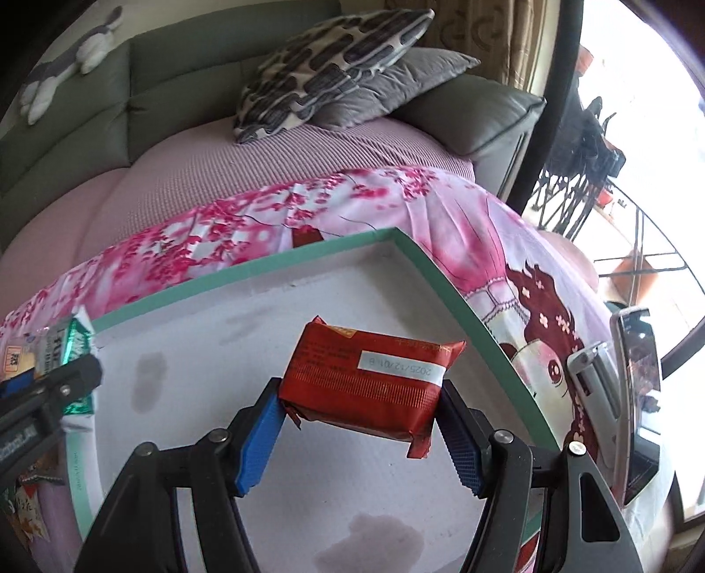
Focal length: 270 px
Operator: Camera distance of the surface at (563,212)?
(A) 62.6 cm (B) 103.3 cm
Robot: (B)
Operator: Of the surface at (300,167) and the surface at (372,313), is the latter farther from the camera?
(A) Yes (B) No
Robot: (B)
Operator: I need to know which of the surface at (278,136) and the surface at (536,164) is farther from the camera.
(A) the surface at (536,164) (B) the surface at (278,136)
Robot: (A)
